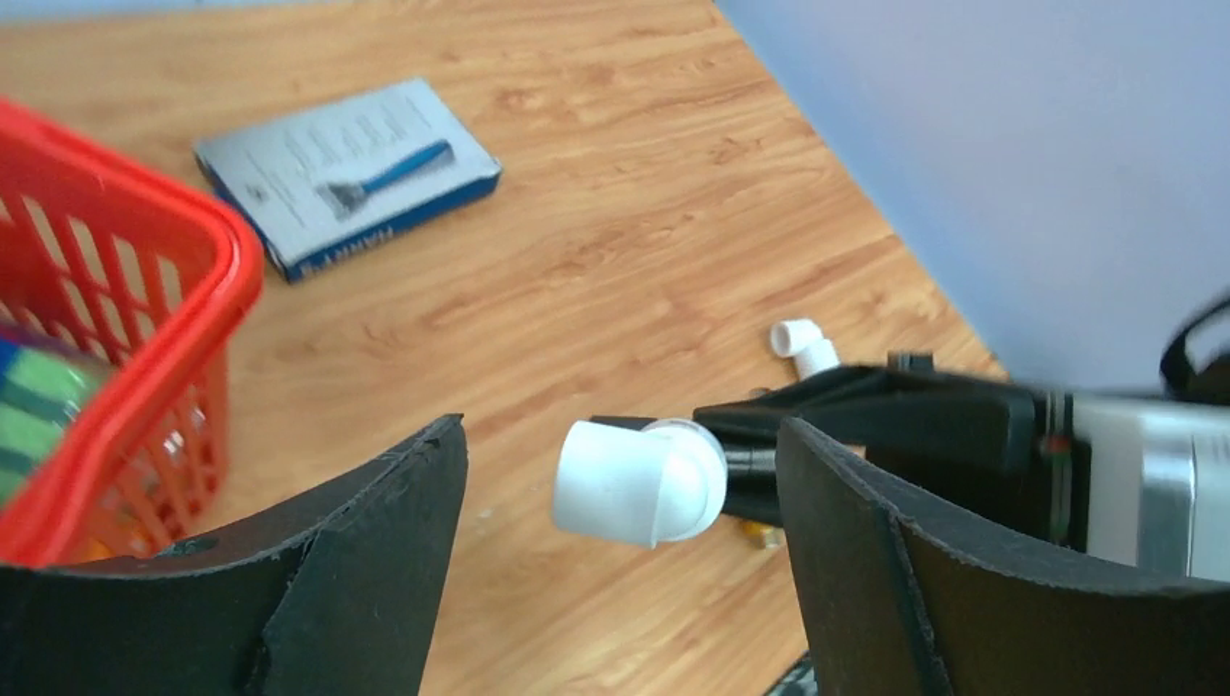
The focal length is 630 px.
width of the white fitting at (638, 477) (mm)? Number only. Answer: 33
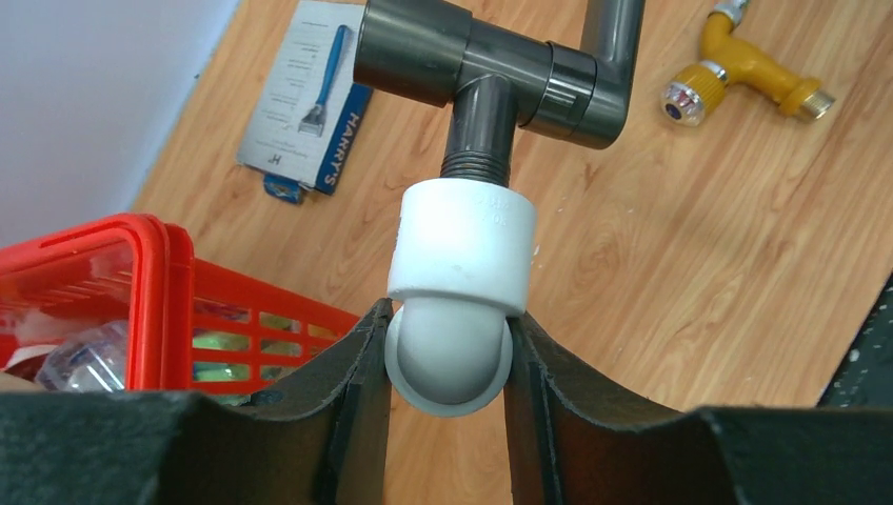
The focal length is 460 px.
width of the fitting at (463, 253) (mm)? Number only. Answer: 35
